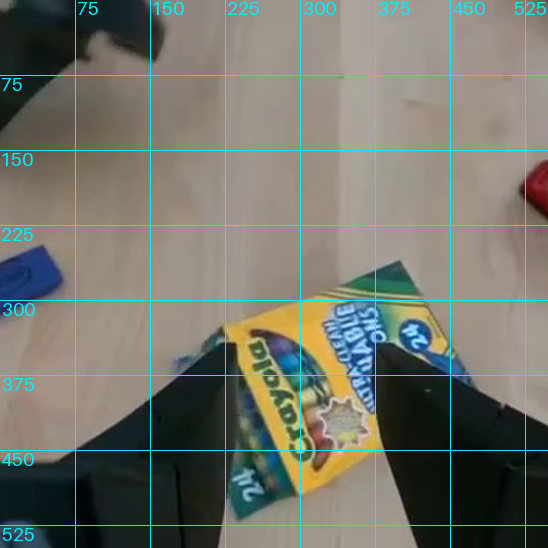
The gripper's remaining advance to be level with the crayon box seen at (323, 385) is 8 cm.
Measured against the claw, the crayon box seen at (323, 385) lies right.
